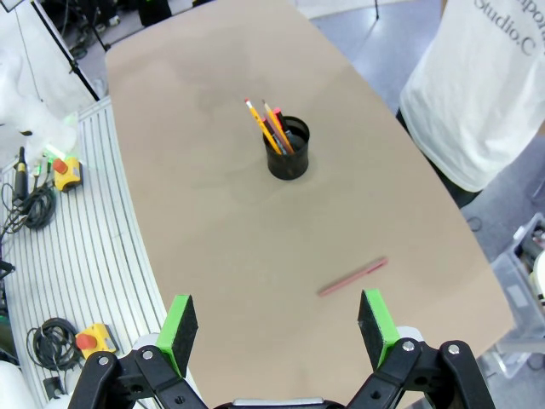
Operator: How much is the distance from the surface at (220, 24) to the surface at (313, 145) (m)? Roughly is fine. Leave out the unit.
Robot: 0.52
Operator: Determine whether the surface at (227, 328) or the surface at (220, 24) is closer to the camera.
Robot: surface at (227, 328)
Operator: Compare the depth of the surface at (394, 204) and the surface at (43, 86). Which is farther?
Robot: surface at (43, 86)
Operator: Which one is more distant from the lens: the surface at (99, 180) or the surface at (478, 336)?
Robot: surface at (99, 180)
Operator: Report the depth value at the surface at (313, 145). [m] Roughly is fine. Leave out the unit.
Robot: 0.63
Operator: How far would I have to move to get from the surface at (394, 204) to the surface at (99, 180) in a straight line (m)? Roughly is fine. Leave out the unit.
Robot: 0.78
